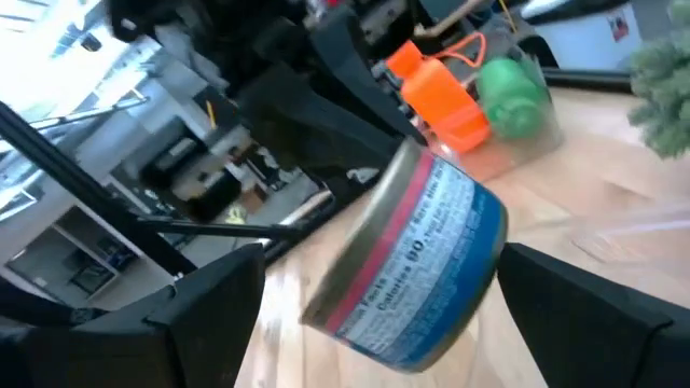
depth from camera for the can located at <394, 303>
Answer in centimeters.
Roughly 9.9cm.

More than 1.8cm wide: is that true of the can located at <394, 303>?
yep

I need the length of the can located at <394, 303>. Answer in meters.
I'd say 0.066m.

